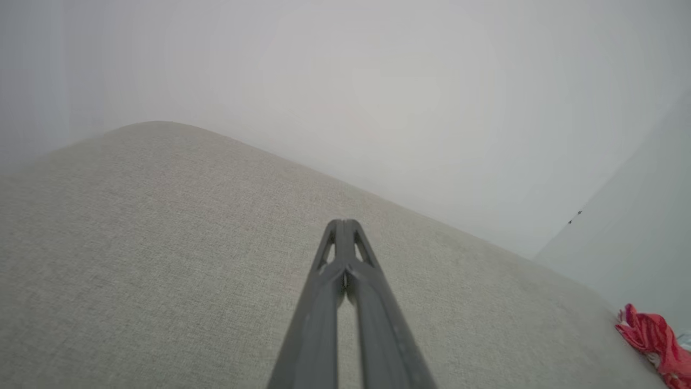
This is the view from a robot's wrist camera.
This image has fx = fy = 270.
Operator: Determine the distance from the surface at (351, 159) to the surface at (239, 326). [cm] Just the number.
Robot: 50.3
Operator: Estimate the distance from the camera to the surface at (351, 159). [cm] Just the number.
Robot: 66.6
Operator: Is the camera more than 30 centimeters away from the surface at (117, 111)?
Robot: Yep
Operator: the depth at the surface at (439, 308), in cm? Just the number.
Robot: 29.7
